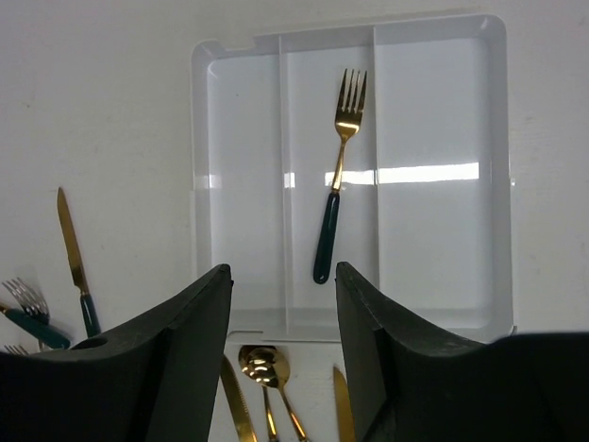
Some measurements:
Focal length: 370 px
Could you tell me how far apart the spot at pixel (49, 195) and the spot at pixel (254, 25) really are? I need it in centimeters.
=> 27 cm
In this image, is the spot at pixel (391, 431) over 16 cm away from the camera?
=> nope
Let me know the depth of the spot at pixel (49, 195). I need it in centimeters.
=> 39 cm
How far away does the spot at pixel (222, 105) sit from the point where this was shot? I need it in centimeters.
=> 36 cm
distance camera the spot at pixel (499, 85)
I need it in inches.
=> 12 in
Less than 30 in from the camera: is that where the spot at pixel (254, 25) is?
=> yep
